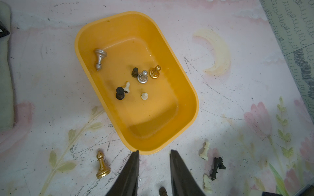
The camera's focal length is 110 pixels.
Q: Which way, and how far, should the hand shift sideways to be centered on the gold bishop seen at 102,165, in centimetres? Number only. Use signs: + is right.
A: -9.7
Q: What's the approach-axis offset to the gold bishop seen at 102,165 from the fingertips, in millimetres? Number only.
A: 65
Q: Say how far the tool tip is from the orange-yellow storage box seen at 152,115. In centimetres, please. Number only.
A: 16.2
